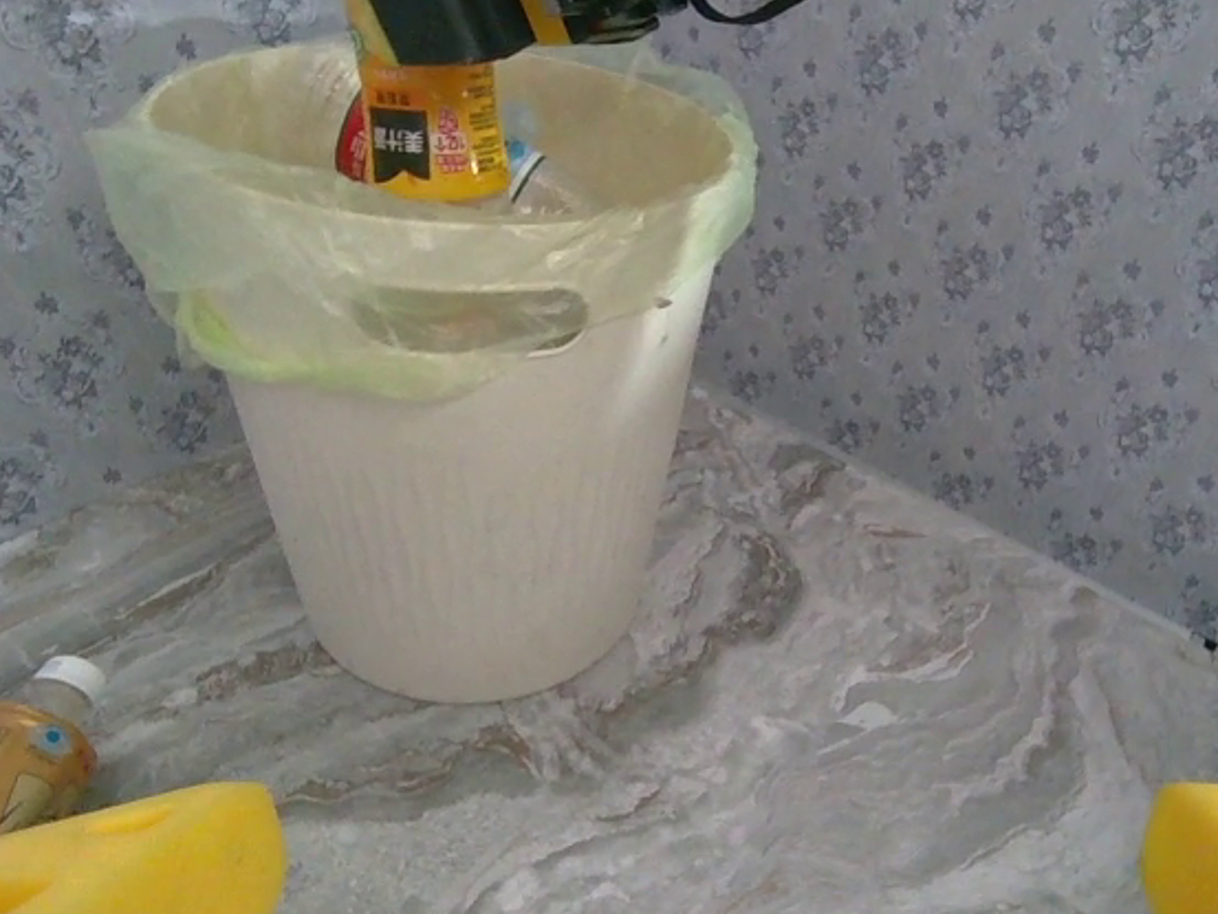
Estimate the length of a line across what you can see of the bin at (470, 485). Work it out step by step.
Actual size ~ 26.9 cm
Opposite edges: (246, 439), (756, 184)
Apparent size = sqrt((756 - 246)**2 + (439 - 184)**2) = 570 px
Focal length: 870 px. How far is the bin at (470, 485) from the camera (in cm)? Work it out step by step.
Depth = focal length * actual size / apparent size = 870 * 26.9 / 570 = 41.1 cm
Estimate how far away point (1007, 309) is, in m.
0.686
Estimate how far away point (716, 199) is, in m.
0.374
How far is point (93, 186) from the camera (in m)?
0.504
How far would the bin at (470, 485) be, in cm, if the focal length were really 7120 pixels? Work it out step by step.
Depth = focal length * actual size / apparent size = 7120 * 26.9 / 570 = 336.0 cm
